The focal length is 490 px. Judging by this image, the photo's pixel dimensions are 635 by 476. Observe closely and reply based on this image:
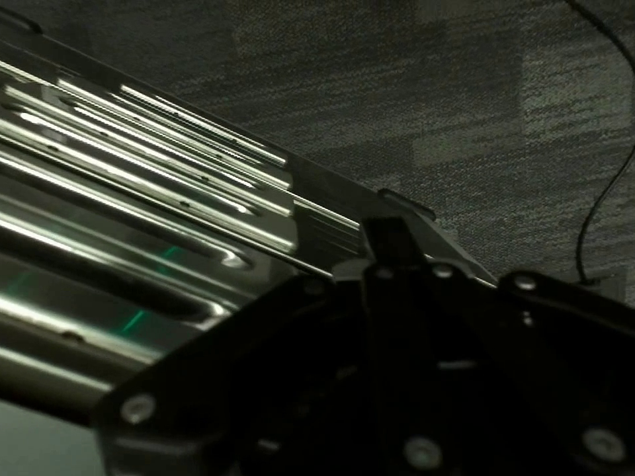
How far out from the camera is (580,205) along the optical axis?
3.444 ft

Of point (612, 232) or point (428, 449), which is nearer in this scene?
point (428, 449)

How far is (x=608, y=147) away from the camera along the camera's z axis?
1.018 meters

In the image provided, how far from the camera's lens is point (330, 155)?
1011 millimetres

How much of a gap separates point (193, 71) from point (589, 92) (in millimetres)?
801

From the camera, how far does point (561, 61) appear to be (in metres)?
0.976

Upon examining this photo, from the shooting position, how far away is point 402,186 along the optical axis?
103.0 cm

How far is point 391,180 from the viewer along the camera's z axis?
3.368 ft

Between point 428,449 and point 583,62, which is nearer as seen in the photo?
point 428,449

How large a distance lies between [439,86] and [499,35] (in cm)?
14.8

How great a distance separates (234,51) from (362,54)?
0.254 m

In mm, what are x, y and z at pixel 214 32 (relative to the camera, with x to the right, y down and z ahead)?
(-202, -403, 954)

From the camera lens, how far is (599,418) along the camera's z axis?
0.241 feet

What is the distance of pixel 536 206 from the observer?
104.8cm

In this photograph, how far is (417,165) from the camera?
1020mm

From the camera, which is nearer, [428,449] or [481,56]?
[428,449]

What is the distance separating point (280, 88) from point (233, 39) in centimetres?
13.0

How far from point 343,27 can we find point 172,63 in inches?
13.61

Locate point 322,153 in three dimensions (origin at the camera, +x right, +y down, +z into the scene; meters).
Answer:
(0.010, -0.175, 1.010)

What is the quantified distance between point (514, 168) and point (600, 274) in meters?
0.322

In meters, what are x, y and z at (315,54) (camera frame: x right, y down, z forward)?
(-0.005, -0.365, 0.966)
